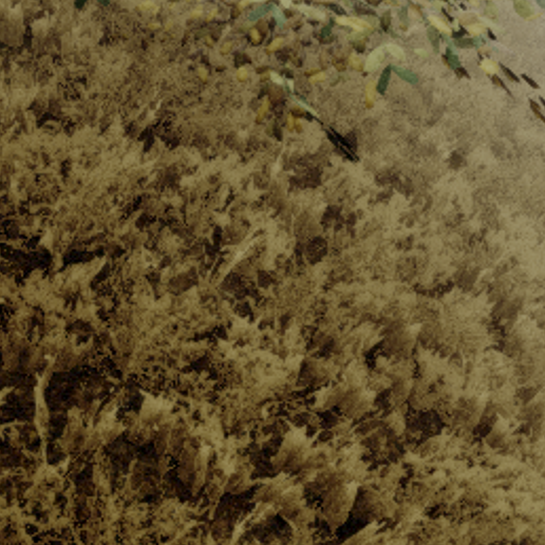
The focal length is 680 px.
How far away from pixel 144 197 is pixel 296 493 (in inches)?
87.7

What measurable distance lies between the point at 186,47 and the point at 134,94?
1.37 meters

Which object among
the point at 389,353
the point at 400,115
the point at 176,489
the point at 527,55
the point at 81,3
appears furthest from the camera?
the point at 527,55

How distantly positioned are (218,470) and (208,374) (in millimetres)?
576

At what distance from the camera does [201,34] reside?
13.8 feet

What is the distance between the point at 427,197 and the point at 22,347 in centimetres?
380

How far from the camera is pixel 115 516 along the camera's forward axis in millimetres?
2614

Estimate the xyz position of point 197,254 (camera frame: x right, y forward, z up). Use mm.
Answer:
(-478, 4558, 133)

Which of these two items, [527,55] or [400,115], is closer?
[400,115]

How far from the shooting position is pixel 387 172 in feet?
20.1

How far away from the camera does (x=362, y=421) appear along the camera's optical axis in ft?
13.9

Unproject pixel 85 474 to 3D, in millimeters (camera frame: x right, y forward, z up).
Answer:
(-866, 3340, -944)

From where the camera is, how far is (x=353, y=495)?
11.3 feet

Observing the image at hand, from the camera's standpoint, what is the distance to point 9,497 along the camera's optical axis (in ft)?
10.3

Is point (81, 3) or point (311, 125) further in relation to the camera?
point (311, 125)

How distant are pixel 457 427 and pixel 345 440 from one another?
0.92m

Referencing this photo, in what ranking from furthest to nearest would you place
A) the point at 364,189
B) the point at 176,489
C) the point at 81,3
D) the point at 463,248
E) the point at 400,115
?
the point at 400,115 → the point at 463,248 → the point at 364,189 → the point at 81,3 → the point at 176,489

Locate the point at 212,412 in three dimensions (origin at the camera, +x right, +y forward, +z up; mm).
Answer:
(-298, 3637, -727)

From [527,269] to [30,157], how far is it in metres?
3.71

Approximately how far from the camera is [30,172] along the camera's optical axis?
379 centimetres

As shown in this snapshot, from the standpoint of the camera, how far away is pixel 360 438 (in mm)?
3757

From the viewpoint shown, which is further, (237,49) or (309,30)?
(309,30)

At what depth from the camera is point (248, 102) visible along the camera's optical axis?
18.7ft
